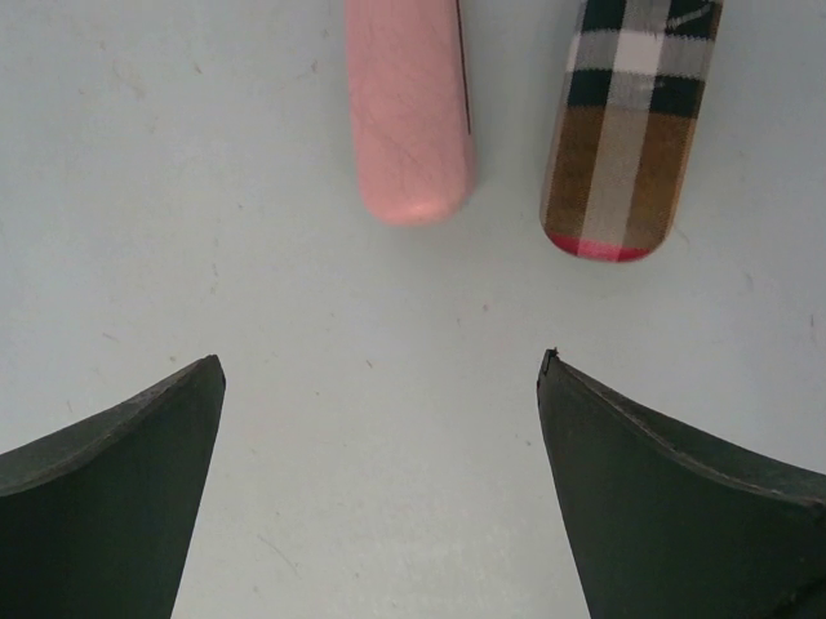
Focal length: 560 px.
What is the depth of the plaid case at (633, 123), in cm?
24.2
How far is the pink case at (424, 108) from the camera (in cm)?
29.0
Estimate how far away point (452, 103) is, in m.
0.275
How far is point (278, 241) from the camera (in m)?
0.352
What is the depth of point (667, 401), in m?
0.275
